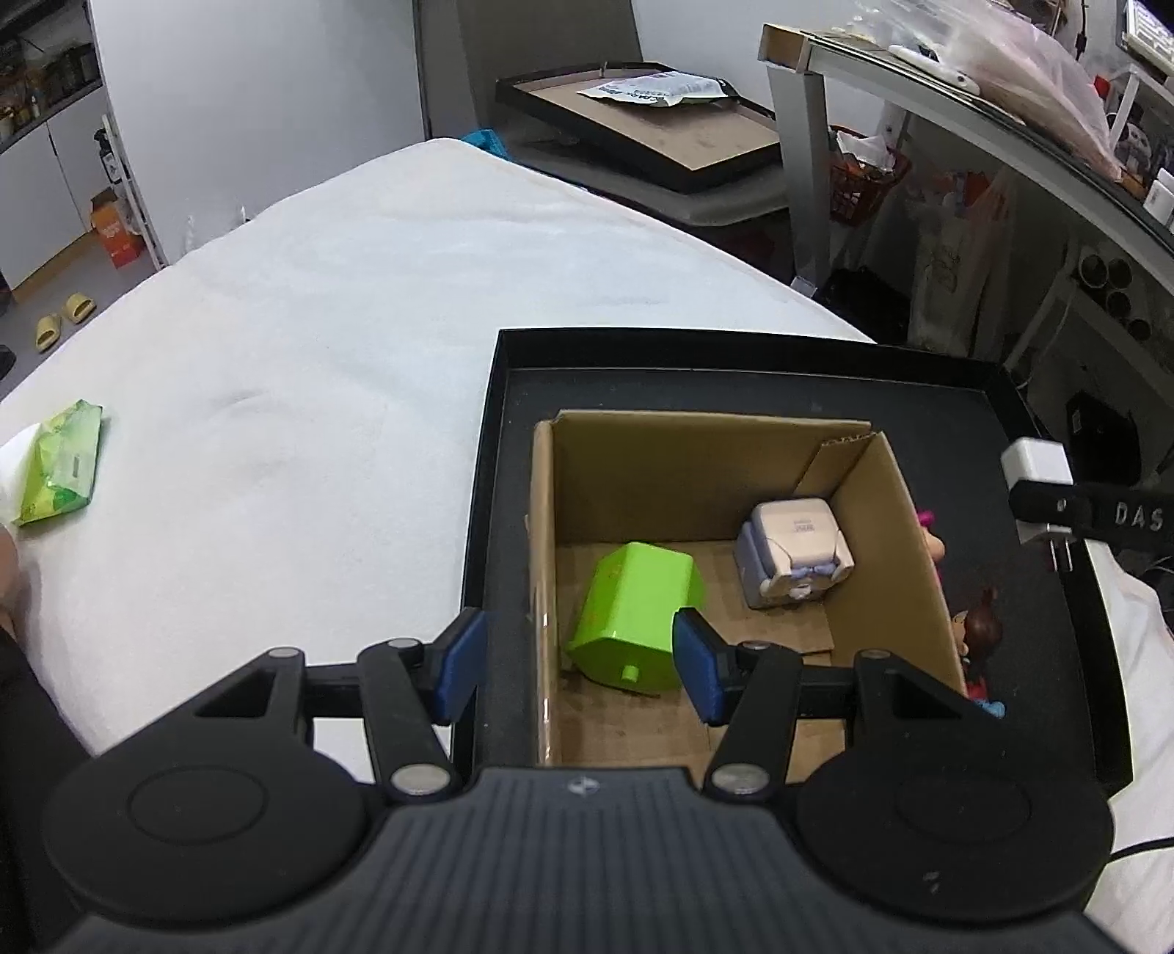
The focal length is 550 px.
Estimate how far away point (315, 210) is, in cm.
54.1
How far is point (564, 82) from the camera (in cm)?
71.8
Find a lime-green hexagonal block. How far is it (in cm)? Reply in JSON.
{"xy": [621, 643], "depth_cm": 21.0}
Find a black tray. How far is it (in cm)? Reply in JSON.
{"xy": [947, 415], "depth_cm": 36.7}
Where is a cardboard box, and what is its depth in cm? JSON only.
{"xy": [679, 481], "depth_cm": 25.0}
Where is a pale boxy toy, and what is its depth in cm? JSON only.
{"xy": [792, 555], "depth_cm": 23.9}
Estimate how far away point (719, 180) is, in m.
0.614
